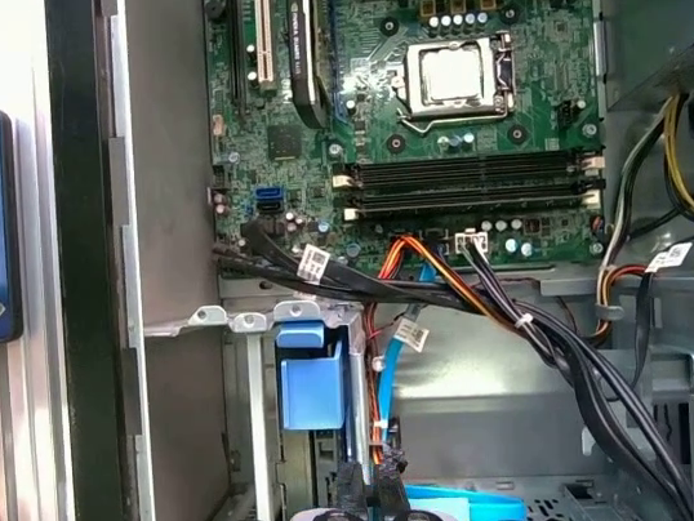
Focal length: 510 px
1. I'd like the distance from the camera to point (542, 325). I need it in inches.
roughly 10.5 inches
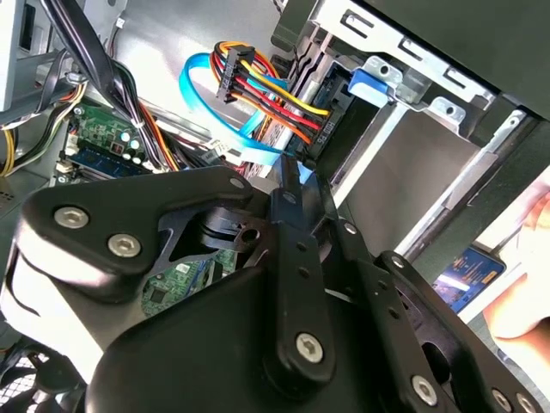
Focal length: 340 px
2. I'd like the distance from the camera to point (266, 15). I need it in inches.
roughly 10.6 inches
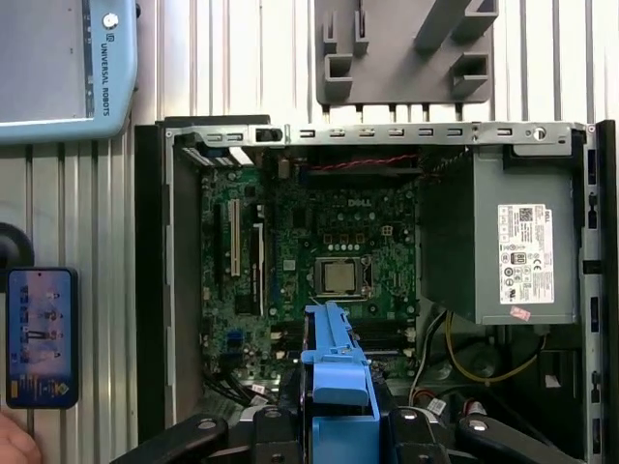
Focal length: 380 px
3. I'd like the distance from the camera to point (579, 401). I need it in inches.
roughly 11.6 inches
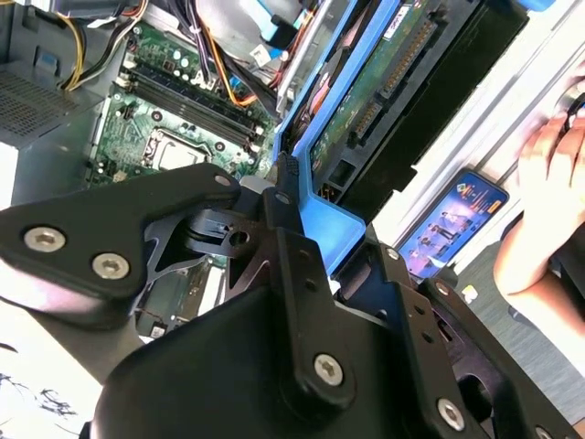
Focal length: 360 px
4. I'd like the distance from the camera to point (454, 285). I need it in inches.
roughly 21.4 inches
